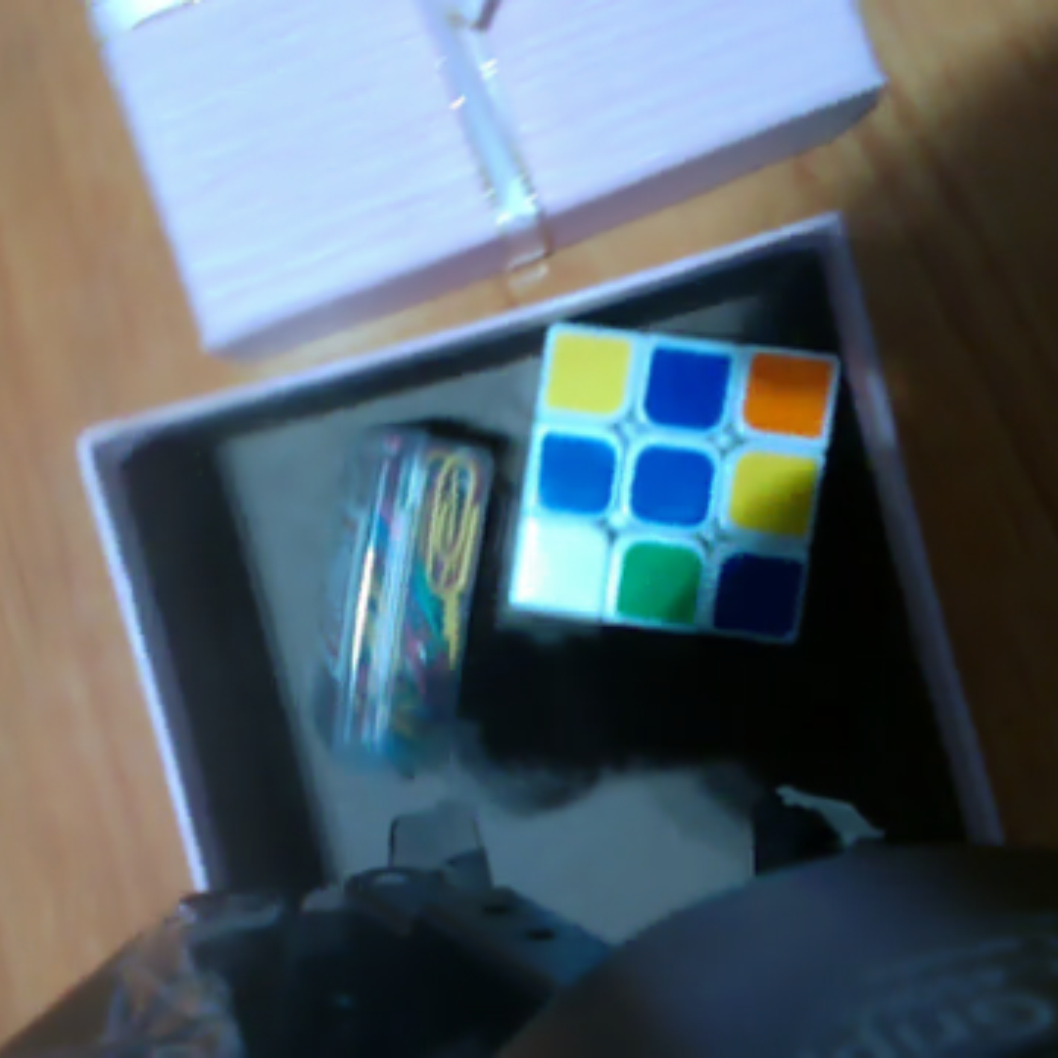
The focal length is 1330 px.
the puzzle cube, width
About 5.4 cm across.
